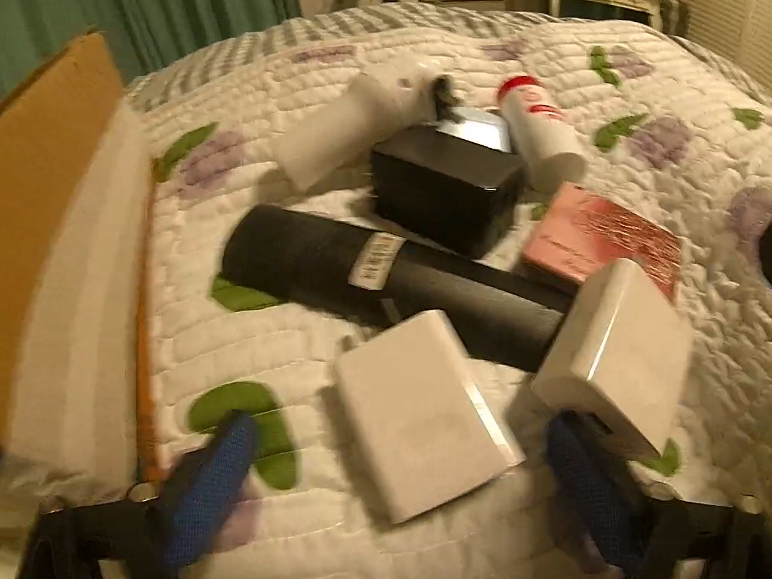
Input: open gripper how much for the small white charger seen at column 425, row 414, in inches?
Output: 1.7 in.
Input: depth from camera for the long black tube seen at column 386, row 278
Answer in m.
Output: 0.142 m.
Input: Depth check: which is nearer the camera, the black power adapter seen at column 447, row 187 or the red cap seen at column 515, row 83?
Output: The black power adapter.
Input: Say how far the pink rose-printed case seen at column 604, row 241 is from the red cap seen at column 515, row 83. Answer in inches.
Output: 4.8 in.
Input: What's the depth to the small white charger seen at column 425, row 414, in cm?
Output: 11.5 cm.
